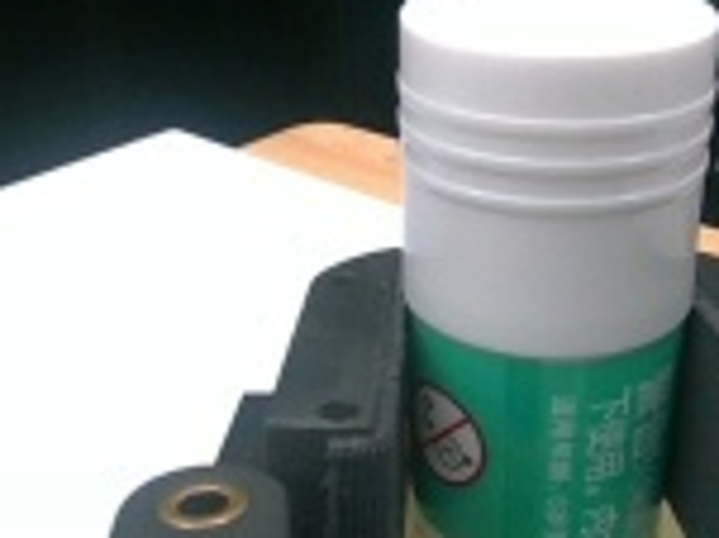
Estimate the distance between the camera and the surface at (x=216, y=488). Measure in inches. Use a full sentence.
Relative to the camera, the surface at (x=216, y=488) sits at a depth of 2.7 in.
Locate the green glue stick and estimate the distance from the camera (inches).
(x=554, y=297), 3.2 in
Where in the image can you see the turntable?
I can't tell, because I don't see any turntable.
